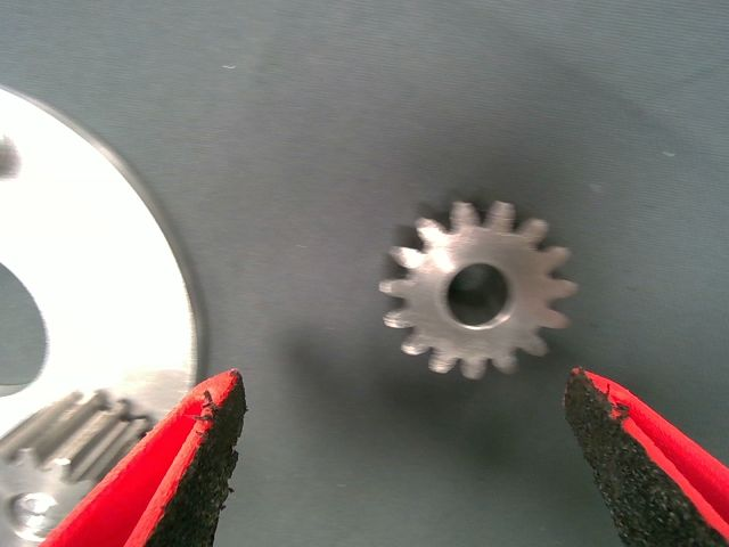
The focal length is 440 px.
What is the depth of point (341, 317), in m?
0.129
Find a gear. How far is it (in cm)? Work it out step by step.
Position in the image: (492, 244)
Opposite edges: (460, 360), (499, 201)
Span in pixels = √((499 - 460)² + (360 - 201)²) = 164 px
Actual span ≈ 3.9 cm
Distance from the camera = focal length · actual span / span in pixels = 440 · 3.9 / 164 = 10.5 cm
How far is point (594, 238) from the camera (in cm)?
11.8
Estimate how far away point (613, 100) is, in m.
0.107
